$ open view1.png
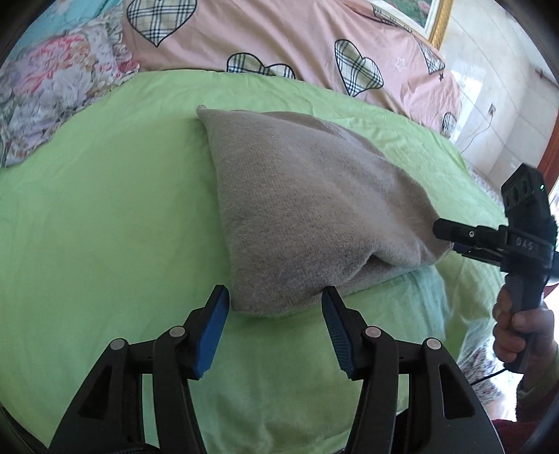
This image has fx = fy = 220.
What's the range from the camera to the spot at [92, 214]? 14.6 cm
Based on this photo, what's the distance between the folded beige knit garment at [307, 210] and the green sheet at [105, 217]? 17.5 cm
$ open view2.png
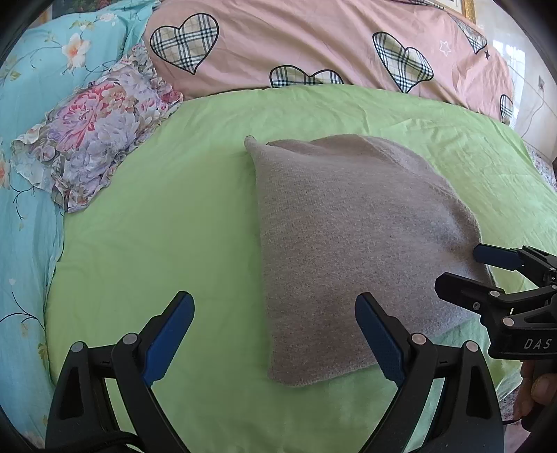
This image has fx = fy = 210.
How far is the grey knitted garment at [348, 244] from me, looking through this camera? 15.3 cm
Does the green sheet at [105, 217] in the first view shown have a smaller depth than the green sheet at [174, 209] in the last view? Yes
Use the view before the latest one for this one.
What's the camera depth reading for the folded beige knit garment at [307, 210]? 12.7 cm
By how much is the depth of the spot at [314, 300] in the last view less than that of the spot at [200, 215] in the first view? 3.7 cm
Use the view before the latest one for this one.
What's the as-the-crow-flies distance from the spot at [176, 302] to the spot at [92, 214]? 12.4 cm
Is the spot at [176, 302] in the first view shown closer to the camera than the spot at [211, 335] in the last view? Yes
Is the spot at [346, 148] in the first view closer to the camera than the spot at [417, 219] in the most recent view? No
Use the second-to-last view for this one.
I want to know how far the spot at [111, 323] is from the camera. 10.2 cm
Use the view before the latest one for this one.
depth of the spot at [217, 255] 15.7 cm
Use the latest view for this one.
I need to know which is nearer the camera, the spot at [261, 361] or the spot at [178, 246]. The spot at [261, 361]
